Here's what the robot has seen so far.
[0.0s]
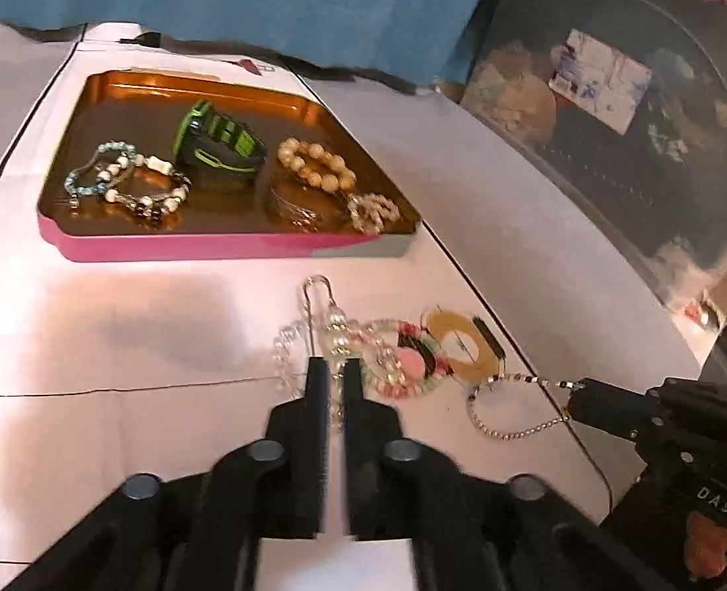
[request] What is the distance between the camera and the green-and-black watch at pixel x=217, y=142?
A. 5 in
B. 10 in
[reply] B
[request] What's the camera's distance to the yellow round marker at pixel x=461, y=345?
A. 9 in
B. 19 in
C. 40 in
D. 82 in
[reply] A
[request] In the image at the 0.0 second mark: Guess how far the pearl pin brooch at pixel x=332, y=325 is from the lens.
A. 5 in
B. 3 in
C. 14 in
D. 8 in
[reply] D
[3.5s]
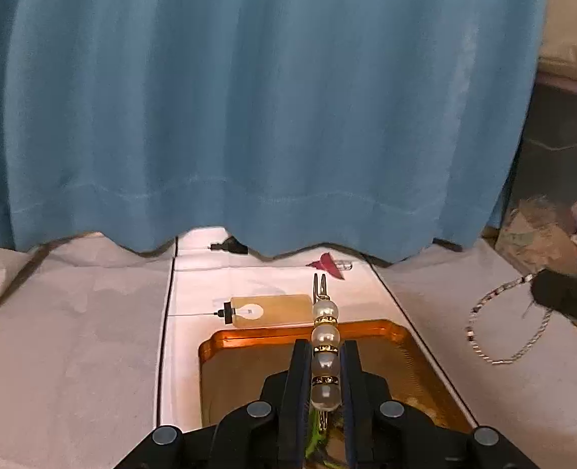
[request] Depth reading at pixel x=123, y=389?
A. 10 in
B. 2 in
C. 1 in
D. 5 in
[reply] A
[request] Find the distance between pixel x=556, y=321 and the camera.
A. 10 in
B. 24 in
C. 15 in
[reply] C
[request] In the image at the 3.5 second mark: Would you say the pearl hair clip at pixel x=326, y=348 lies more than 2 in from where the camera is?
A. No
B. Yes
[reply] B
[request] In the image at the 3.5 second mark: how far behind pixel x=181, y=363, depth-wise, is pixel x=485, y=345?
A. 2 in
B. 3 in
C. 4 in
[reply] A
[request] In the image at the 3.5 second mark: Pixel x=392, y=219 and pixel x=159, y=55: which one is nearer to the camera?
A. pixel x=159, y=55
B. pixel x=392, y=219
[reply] A
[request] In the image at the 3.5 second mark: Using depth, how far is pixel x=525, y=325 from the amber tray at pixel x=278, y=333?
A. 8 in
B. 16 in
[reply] B
